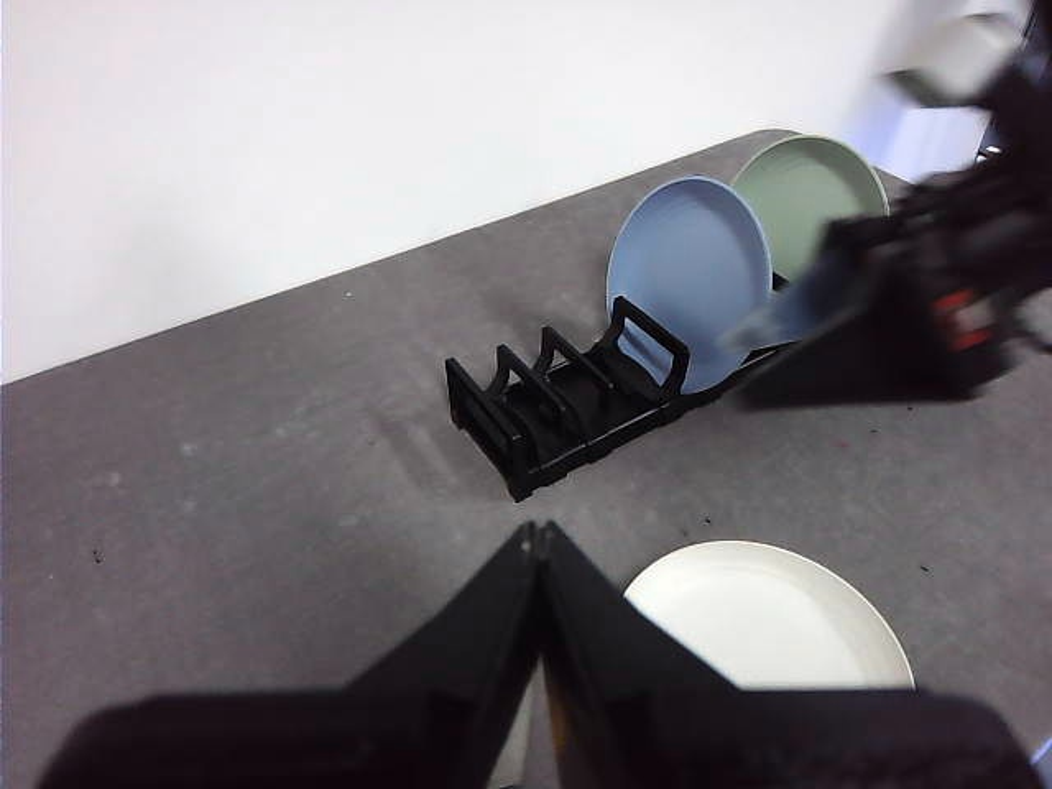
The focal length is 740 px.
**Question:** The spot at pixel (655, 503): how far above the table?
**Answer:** It's 0mm up.

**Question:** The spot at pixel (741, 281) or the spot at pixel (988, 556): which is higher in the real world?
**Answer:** It's the spot at pixel (741, 281).

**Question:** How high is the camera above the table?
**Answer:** The camera is at 501mm.

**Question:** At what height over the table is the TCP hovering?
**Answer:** The drop is 390mm.

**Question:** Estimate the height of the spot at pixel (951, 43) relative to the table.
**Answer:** It's 401mm up.

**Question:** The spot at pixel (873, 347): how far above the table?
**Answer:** It's 310mm up.

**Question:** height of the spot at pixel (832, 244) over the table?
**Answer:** It's 317mm up.

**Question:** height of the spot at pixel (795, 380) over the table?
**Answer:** Its height is 295mm.

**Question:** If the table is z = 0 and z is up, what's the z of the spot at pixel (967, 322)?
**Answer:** Its height is 326mm.

